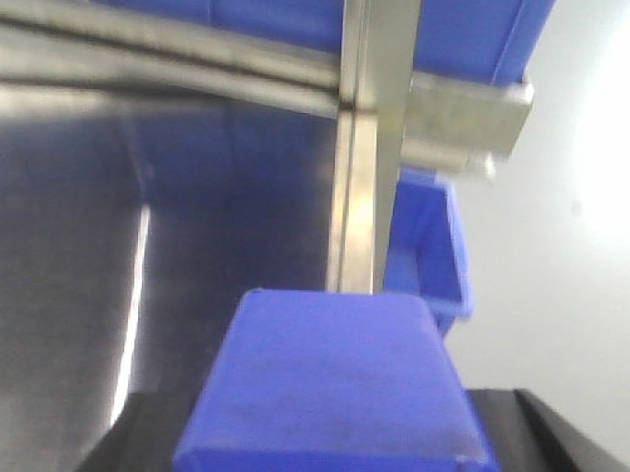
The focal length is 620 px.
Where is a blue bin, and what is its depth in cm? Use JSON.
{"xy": [335, 461], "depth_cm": 7.4}
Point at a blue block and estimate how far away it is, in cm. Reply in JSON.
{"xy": [427, 256], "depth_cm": 137.1}
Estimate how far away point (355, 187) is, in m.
0.51
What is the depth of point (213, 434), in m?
0.08
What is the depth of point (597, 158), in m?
2.02
